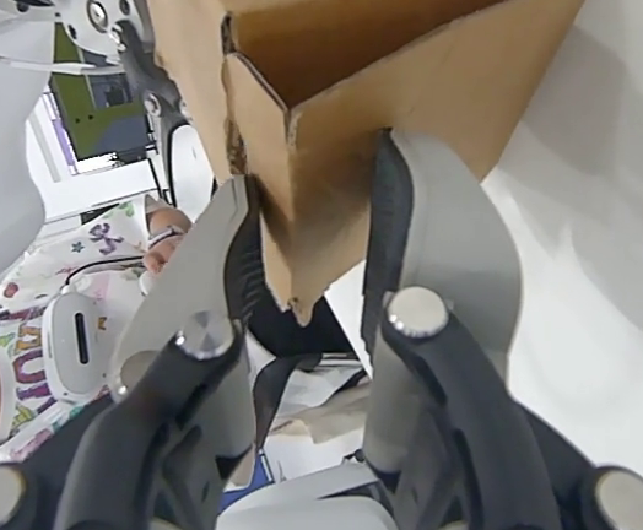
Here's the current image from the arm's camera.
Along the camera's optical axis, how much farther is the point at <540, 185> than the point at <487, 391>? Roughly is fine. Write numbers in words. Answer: Eight centimetres.
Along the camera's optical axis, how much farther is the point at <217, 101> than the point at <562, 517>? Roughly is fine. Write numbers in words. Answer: Four centimetres.
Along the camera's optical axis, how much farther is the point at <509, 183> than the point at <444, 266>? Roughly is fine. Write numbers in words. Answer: Eight centimetres.
